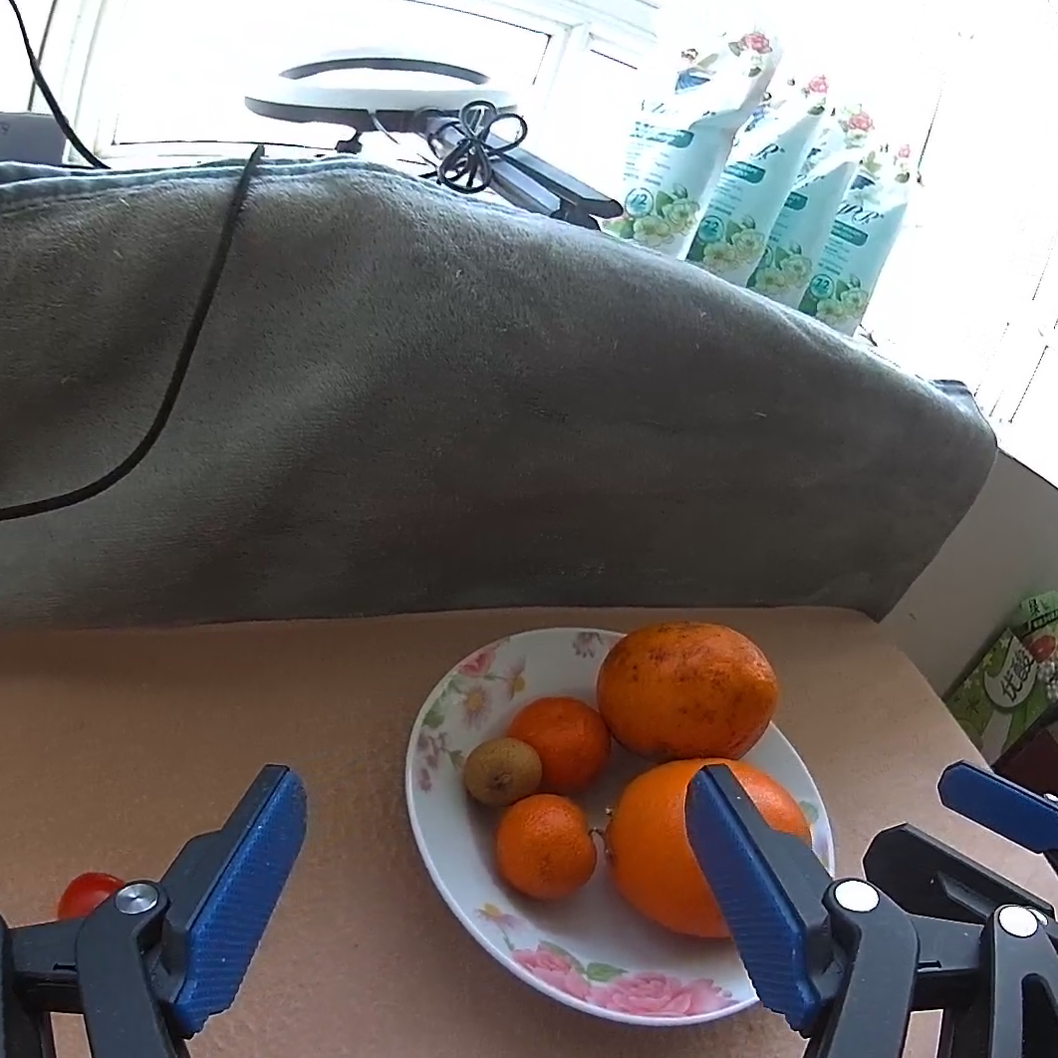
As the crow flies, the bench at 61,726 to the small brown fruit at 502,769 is 17.5 centimetres.
